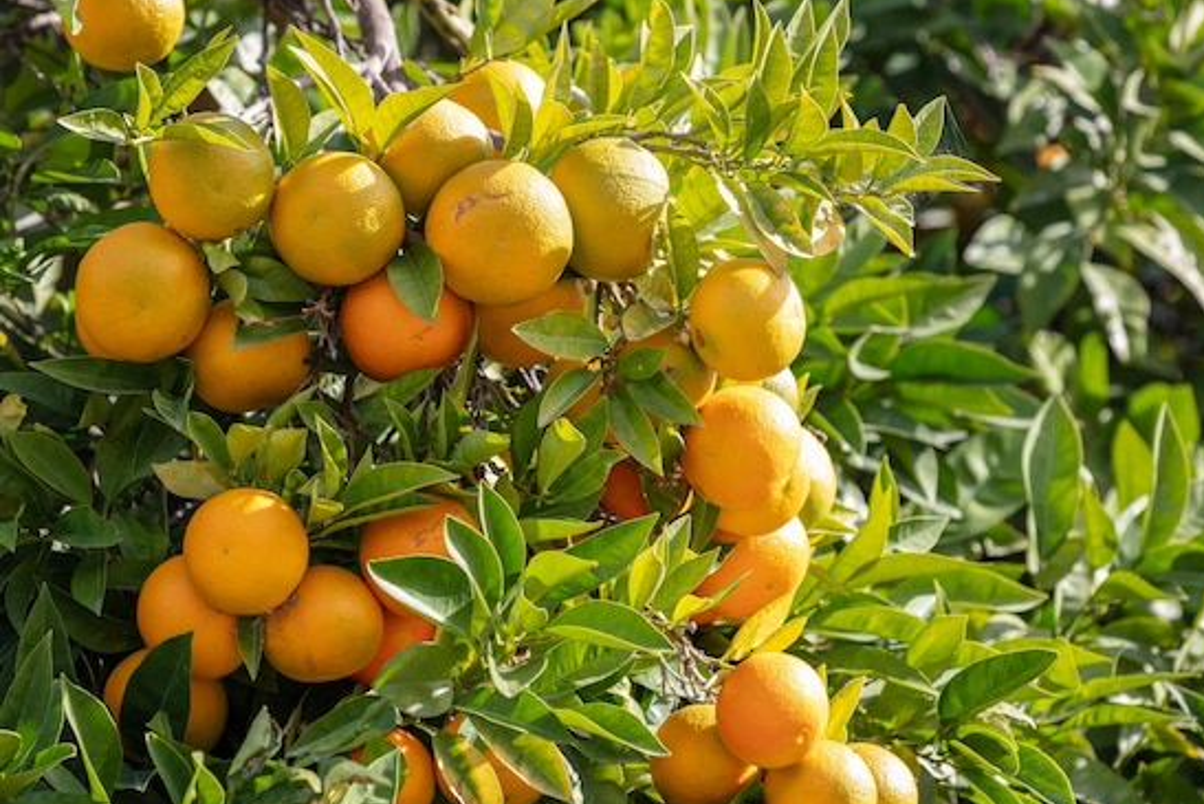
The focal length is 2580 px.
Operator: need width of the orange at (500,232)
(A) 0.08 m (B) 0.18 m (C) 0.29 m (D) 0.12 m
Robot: (A) 0.08 m
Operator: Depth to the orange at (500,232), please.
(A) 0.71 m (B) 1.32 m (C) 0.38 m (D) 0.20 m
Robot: (B) 1.32 m
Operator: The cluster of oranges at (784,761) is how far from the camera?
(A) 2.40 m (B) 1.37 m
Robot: (B) 1.37 m
